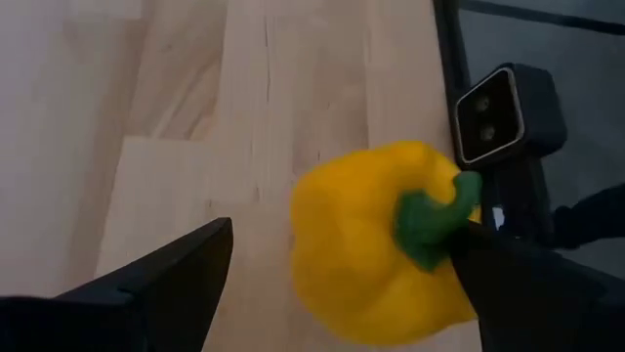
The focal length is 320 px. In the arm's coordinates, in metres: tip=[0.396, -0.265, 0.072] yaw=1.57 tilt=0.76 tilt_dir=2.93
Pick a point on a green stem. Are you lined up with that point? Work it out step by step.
Green stem: pixel (429, 220)
Going straight down, the gripper lands at: (344, 234)
Gap right in the image ≈ 0.024 m
Gap up in the image ≈ 0.002 m
Image right, in the arm's axes = (cos(yaw), sin(yaw)) = (cos(1.57), sin(1.57)) = (0.001, 1.000)
Image up, in the arm's axes = (-sin(yaw), cos(yaw)) = (-1.000, 0.001)
Move = gap right · image right + gap up · image up = 0.024 · (0.001, 1.000) + 0.002 · (-1.000, 0.001) = (-0.002, 0.024) m
Target = tip + move = (0.396, -0.265) + (-0.002, 0.024) = (0.394, -0.241) m
Length of the move = √((-0.002)² + 0.024²) = 0.024 m
Lined up (within 0.02 m)? 0.024 ≥ 0.02, so no
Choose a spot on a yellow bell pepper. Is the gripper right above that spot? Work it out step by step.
Yellow bell pepper: pixel (376, 259)
Going straight down, the gripper lands at: (344, 234)
Gap right in the image ≈ 0.007 m
Gap up in the image ≈ -0.010 m
Image right, in the arm's axes = (cos(yaw), sin(yaw)) = (cos(1.57), sin(1.57)) = (0.001, 1.000)
Image up, in the arm's axes = (-sin(yaw), cos(yaw)) = (-1.000, 0.001)
Move = gap right · image right + gap up · image up = 0.007 · (0.001, 1.000) + (-0.010) · (-1.000, 0.001) = (0.010, 0.007) m
Target = tip + move = (0.396, -0.265) + (0.010, 0.007) = (0.406, -0.258) m
Length of the move = √(0.010² + 0.007²) = 0.012 m
Lined up (within 0.02 m)? 0.012 < 0.02, so yes
